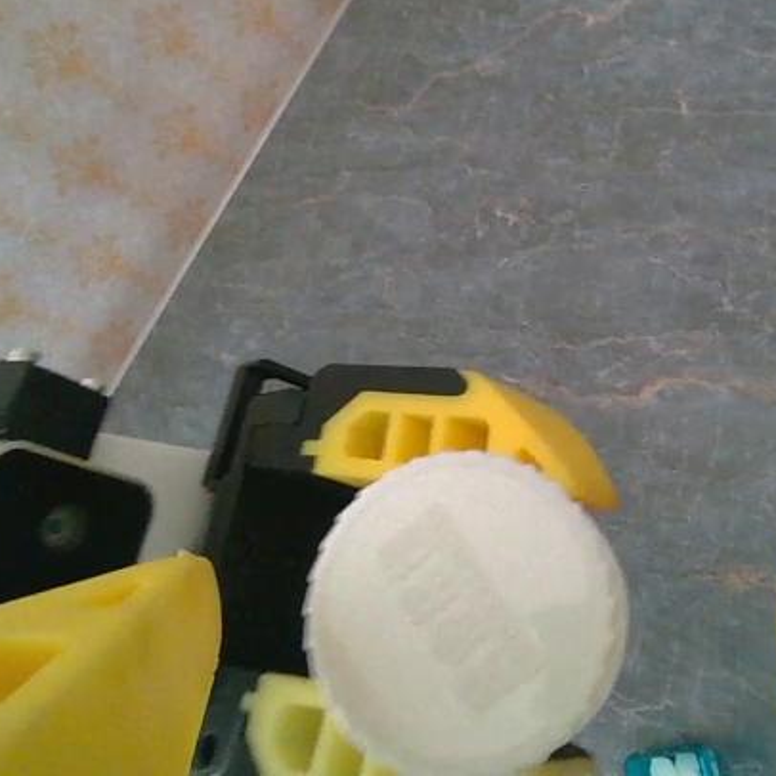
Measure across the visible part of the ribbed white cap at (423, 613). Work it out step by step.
Actual size ≈ 4.2 cm
Opposite edges: (304, 613), (625, 613)
Apparent size = 625 - 304 = 321 px
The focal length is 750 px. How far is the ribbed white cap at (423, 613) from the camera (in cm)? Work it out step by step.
Depth = focal length * actual size / apparent size = 750 * 4.2 / 321 = 9.8 cm
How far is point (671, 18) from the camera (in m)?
0.521
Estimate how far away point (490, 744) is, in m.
0.089
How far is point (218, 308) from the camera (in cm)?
64.8
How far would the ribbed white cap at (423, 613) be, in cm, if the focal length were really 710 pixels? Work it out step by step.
Depth = focal length * actual size / apparent size = 710 * 4.2 / 321 = 9.3 cm
